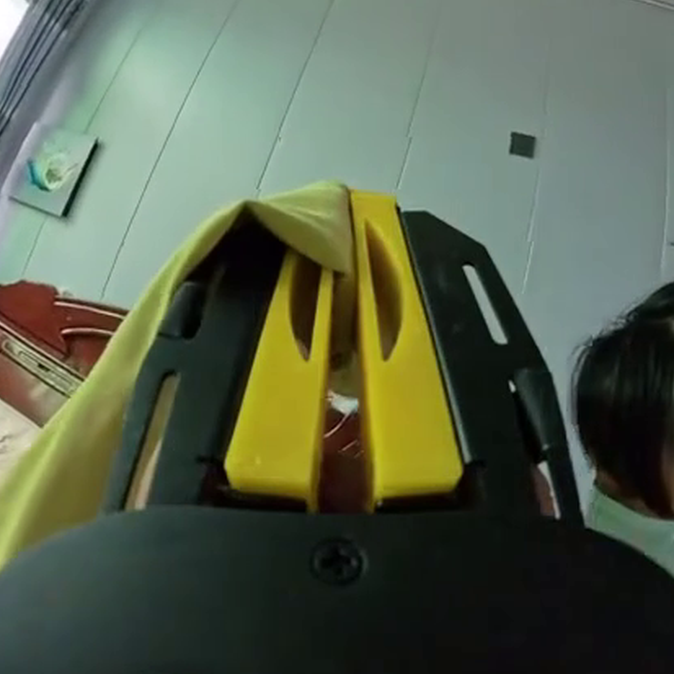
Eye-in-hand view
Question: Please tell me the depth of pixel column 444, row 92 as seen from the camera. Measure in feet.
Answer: Close to 7.6 ft.

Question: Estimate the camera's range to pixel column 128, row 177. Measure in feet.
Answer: I'd say 8.6 ft.

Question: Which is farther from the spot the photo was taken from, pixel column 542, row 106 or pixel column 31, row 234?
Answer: Pixel column 31, row 234 is farther.

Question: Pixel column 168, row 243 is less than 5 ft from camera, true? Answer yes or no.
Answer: no

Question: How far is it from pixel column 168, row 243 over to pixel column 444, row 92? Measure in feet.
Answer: Looks like 6.0 ft.

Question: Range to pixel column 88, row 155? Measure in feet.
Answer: It's 8.8 ft away.

